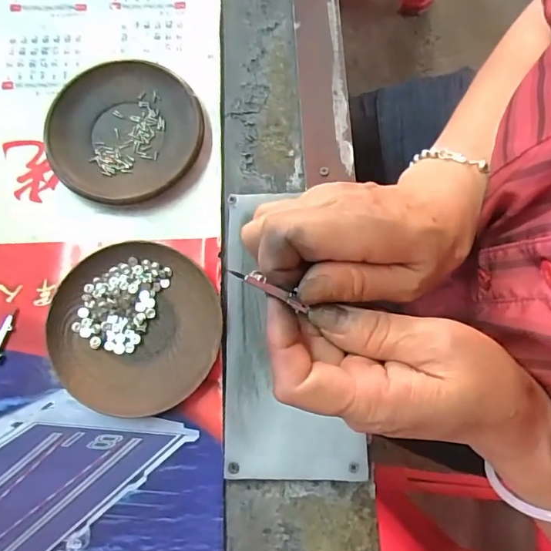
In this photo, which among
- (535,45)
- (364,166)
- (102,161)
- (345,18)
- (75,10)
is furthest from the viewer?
(345,18)

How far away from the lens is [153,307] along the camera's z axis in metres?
0.320

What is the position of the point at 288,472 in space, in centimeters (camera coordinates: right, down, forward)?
(0.8, 12.8, 29.9)

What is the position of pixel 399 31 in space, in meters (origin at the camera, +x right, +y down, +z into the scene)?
(0.317, -0.622, 1.175)

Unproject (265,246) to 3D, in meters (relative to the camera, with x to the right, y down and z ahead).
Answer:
(-0.004, -0.012, 0.200)

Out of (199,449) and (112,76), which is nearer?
(199,449)

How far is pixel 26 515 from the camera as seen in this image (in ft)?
0.981

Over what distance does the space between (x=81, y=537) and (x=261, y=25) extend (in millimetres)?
401

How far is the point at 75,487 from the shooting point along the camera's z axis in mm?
303

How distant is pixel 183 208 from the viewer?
13.58 inches

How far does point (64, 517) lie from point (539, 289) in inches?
12.25

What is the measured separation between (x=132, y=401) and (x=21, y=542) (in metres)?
0.113

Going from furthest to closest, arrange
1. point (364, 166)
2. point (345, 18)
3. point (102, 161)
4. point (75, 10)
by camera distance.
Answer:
point (345, 18), point (364, 166), point (75, 10), point (102, 161)

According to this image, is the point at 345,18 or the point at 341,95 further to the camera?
the point at 345,18

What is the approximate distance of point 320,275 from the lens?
201mm

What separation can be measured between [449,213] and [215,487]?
22.5 cm

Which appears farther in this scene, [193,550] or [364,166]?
[364,166]

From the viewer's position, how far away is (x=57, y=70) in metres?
0.370

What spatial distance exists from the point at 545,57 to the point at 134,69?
279 millimetres

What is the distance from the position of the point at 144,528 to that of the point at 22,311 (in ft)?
0.558

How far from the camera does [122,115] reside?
355mm

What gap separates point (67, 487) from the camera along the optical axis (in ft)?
0.994

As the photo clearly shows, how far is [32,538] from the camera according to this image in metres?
0.296
